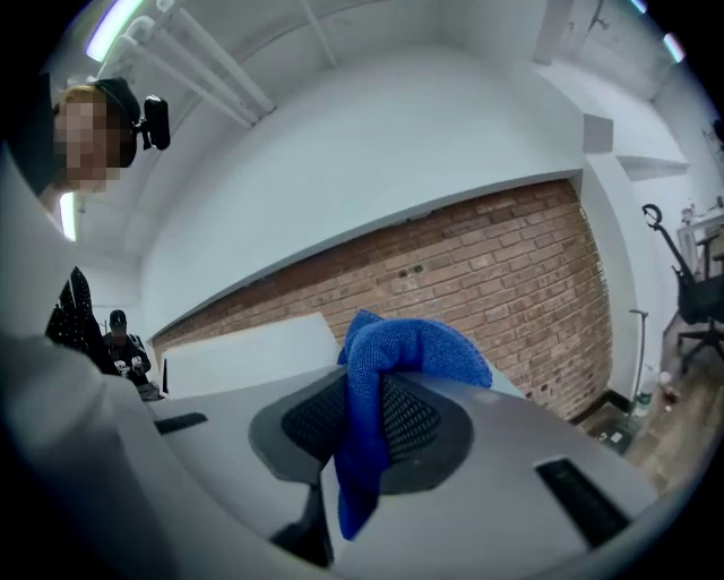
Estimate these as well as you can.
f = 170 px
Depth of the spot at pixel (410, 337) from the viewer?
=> 9.5 cm
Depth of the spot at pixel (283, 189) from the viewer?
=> 81.0 cm
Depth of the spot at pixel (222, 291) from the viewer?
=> 91.9 cm
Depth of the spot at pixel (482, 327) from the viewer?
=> 65.3 cm
